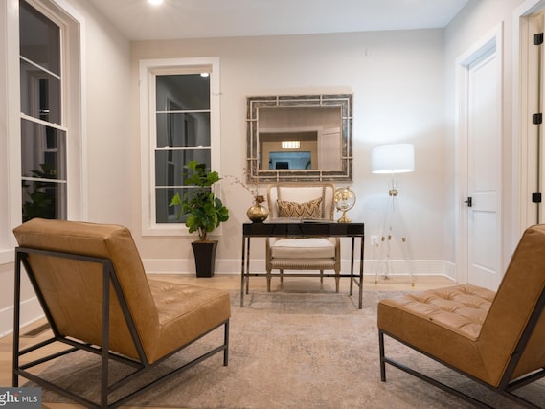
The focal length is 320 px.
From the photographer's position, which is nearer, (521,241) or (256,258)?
(521,241)

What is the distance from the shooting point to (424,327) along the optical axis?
132 cm

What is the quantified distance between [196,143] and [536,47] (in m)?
3.45

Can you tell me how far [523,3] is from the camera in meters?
2.37

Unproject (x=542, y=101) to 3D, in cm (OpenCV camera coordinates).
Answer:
(204, -78, 234)

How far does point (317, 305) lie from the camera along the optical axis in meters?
2.75

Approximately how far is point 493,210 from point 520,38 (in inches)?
56.2

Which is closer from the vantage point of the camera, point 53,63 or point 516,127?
point 516,127

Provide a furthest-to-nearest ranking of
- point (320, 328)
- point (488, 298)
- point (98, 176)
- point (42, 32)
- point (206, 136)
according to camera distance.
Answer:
point (206, 136)
point (98, 176)
point (42, 32)
point (320, 328)
point (488, 298)

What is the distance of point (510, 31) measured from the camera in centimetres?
254

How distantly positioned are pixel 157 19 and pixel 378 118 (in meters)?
2.74

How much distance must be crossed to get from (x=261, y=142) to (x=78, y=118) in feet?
6.19

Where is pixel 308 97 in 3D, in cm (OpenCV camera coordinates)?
(44, -129, 381)

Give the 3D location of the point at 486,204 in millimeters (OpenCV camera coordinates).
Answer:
(2067, -1, 3019)

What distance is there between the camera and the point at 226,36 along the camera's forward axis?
12.8ft

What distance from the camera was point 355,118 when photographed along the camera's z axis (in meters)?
3.79

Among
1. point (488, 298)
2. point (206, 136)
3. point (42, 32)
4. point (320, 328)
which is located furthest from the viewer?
point (206, 136)

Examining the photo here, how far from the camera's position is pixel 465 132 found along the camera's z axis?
334 centimetres

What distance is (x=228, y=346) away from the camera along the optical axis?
1888 mm

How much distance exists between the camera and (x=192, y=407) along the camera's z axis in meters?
1.40

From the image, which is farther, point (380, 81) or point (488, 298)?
point (380, 81)

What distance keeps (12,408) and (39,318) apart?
1.44m

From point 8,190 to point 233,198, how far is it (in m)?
2.14
